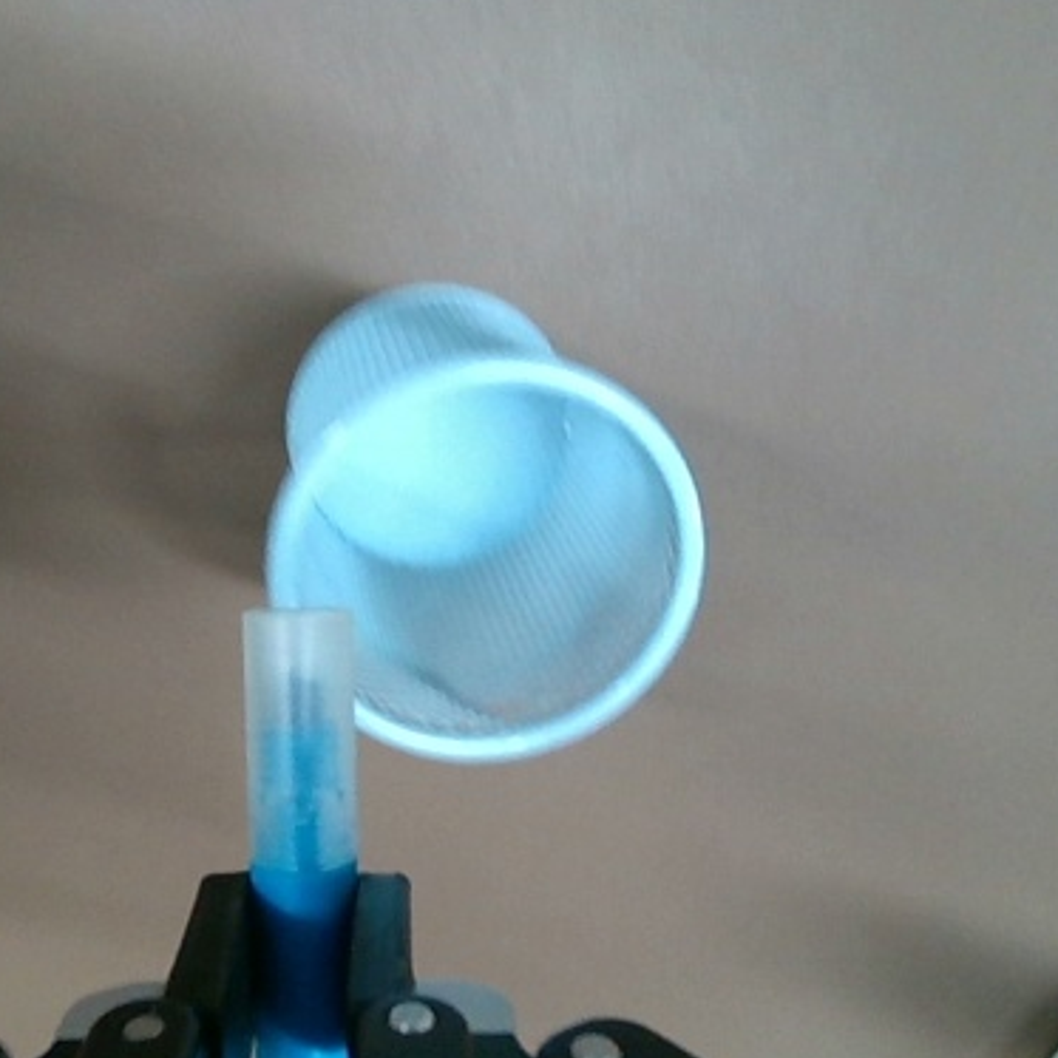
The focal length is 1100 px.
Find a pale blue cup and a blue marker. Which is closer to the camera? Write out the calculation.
Pale blue cup: pixel (486, 500), depth: about 31.2 cm
Blue marker: pixel (296, 650), depth: about 14.0 cm
Compare the depths: 14.0 < 31.2
Closer: blue marker
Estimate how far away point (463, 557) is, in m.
0.316
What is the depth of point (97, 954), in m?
0.368
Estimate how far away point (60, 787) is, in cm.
34.4
